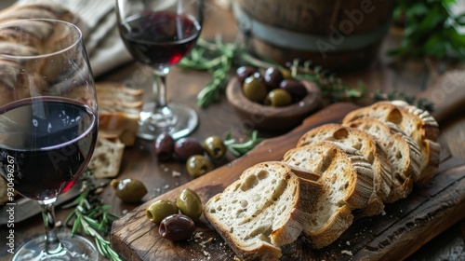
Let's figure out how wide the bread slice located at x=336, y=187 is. 89 mm
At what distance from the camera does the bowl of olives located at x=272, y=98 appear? 1014 mm
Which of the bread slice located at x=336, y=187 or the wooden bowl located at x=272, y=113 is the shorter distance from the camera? The bread slice
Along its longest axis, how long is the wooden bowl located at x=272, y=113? 90 mm
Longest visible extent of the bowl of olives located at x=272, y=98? 104 mm
